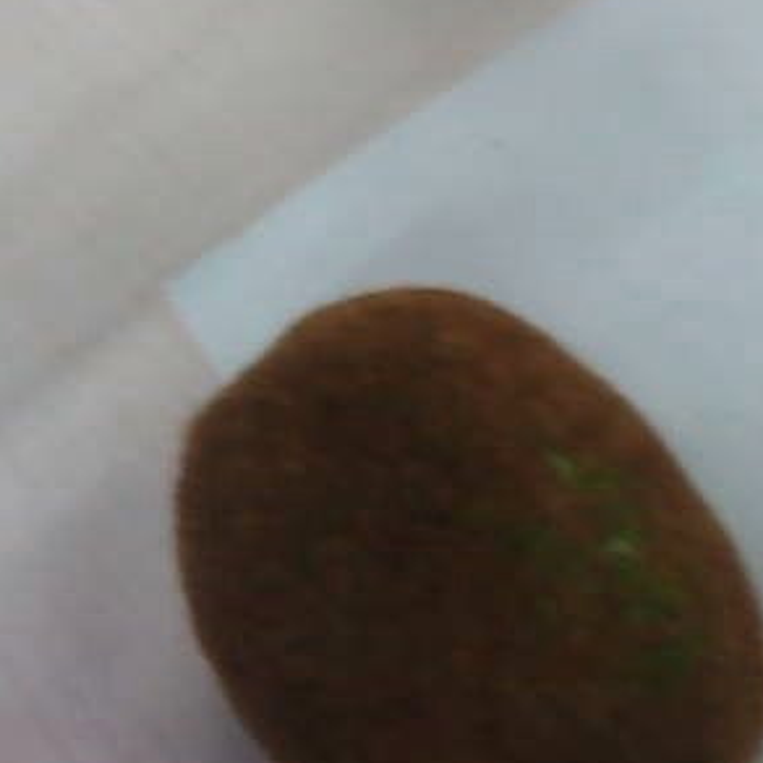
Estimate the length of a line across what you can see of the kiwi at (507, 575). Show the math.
Actual size: about 5.0 cm
Endpoints: (274, 762), (664, 451)
Size in pixels = sqrt((664 - 274)^2 + (762 - 451)^2) = 499 px
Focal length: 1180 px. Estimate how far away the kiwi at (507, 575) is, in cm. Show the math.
Depth = focal length * actual size / size in pixels = 1180 * 5.0 / 499 = 11.8 cm
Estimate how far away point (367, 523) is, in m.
0.116
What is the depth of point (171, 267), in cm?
18.5
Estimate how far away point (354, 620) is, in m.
0.114
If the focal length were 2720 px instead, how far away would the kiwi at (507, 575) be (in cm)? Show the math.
Depth = focal length * actual size / size in pixels = 2720 * 5.0 / 499 = 27.3 cm
